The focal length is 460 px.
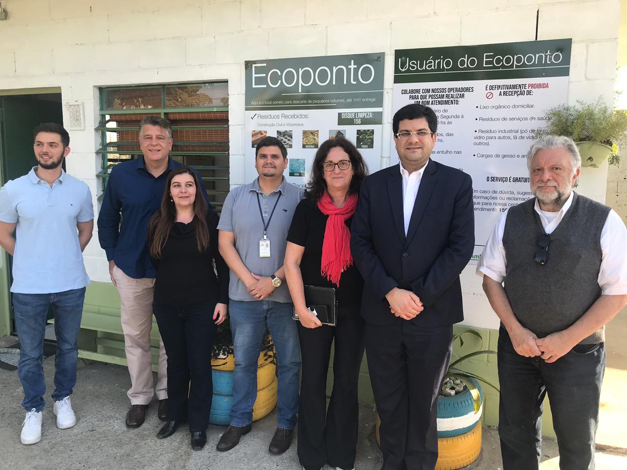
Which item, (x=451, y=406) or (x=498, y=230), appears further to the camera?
(x=451, y=406)

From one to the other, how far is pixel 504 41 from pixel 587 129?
746mm

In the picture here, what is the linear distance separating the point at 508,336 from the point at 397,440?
0.78 meters

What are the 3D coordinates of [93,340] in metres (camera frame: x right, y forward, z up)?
(-1.97, 4.07, -0.94)

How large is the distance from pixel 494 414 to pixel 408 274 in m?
1.64

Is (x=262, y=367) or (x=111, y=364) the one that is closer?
(x=262, y=367)

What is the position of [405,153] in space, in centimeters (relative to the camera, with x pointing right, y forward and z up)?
(45, 220, 39)

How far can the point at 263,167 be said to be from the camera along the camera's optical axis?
8.59ft

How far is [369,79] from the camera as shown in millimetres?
3119

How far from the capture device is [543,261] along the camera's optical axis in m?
1.93

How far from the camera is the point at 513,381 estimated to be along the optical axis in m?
2.12

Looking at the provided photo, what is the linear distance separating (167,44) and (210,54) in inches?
15.6

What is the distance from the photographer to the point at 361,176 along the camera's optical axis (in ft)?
8.17

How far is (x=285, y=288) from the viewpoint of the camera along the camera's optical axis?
265 centimetres

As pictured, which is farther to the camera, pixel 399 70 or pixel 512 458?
pixel 399 70

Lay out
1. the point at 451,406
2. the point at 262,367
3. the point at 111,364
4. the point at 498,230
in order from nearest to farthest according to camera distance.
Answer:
1. the point at 498,230
2. the point at 451,406
3. the point at 262,367
4. the point at 111,364

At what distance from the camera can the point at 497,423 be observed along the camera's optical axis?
123 inches

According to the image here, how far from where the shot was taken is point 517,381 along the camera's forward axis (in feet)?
6.94

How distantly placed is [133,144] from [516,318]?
332 cm

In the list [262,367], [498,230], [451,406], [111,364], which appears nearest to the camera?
[498,230]

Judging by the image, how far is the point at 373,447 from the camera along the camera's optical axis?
2.86m

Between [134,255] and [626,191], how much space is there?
8.37 m

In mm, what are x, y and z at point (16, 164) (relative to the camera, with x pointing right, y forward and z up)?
(-2948, 4523, 699)
